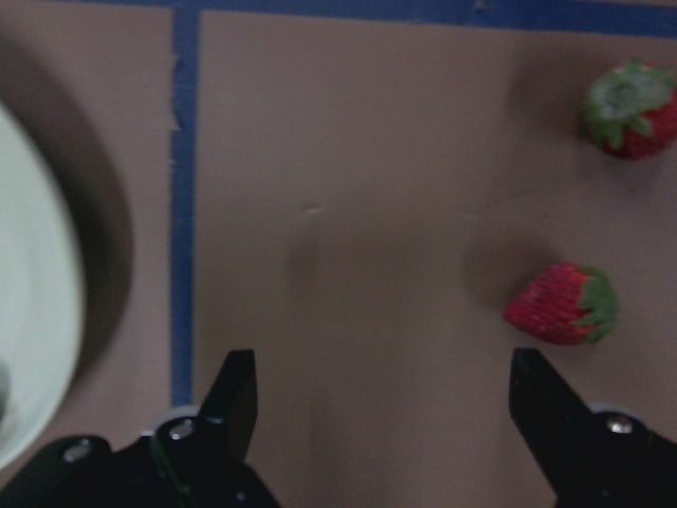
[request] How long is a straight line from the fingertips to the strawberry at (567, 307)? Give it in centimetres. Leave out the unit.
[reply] 7.0
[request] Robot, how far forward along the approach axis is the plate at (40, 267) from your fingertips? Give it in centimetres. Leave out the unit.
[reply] 3.0
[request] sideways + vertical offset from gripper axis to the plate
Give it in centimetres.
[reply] left 12.7, up 2.7
